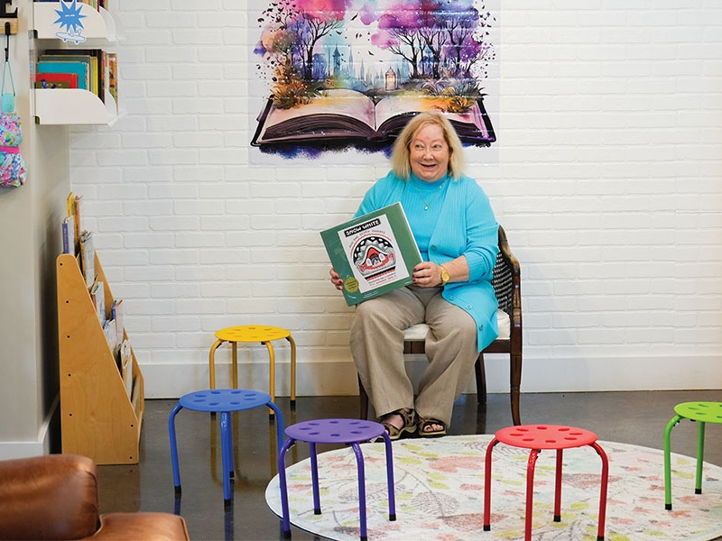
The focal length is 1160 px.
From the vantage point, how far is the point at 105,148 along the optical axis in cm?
497

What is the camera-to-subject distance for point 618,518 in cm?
357

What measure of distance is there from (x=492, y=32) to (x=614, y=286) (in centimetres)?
125

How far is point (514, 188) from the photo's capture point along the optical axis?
5114 mm

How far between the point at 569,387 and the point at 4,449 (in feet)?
8.20

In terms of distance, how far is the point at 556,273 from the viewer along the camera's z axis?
5179 millimetres

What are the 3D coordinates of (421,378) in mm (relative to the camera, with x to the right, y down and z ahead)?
(249, 441, 4730)

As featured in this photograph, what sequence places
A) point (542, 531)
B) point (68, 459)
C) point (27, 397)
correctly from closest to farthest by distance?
point (68, 459) < point (542, 531) < point (27, 397)

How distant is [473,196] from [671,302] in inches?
45.3

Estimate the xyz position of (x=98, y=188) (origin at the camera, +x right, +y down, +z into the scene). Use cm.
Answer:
(-114, -35, 500)

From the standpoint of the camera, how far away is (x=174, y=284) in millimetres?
5096

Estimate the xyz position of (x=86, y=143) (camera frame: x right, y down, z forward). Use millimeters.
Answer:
(-1184, -547, 4966)

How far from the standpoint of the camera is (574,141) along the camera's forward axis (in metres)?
5.09

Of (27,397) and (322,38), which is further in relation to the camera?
(322,38)

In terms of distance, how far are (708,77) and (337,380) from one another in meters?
2.11

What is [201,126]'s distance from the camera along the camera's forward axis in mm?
4996

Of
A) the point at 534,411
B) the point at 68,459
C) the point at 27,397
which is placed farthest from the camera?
the point at 534,411

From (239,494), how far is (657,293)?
2311 millimetres

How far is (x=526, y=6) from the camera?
4998 millimetres

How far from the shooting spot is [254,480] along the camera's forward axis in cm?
398

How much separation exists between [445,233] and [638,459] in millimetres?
1170

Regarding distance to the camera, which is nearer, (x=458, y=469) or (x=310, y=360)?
(x=458, y=469)

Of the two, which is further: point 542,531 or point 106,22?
point 106,22
